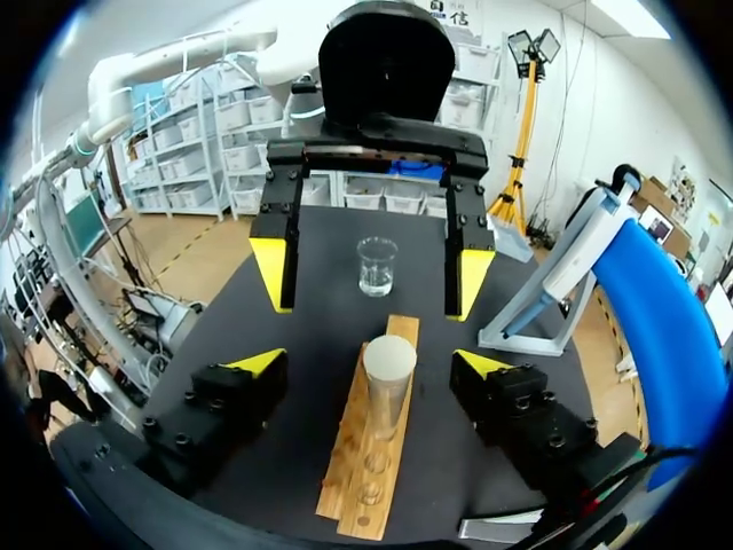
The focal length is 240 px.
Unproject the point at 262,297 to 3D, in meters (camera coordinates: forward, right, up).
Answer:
(0.408, -0.198, -0.054)

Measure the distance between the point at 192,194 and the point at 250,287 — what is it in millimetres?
2708

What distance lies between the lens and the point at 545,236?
206.8 centimetres

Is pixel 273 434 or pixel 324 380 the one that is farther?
pixel 324 380

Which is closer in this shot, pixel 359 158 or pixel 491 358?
pixel 359 158

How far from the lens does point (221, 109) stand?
4.802ft

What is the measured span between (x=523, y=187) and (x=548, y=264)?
2.320 metres

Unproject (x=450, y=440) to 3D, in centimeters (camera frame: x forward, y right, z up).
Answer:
(22.5, 9.5, -20.8)

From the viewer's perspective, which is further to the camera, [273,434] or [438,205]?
[438,205]

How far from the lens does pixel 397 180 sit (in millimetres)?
2007

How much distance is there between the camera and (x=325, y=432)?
23.6 centimetres

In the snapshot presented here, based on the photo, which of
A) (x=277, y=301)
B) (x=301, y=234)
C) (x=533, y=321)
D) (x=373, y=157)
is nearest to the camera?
(x=277, y=301)

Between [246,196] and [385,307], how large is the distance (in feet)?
7.073

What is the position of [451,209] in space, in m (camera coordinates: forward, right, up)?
(0.131, 0.046, 0.033)

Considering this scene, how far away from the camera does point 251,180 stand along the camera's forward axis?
2249 mm

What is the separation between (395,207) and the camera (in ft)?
6.356

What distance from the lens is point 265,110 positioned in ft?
5.070

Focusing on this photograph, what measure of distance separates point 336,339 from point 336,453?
172 mm

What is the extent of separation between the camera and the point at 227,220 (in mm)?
2249

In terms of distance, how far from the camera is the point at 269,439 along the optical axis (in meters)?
0.219

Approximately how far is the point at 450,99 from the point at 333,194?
1.188 m

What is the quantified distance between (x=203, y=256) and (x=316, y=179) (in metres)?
1.253

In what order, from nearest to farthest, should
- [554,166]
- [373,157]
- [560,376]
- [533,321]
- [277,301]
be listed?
[277,301] → [373,157] → [560,376] → [533,321] → [554,166]
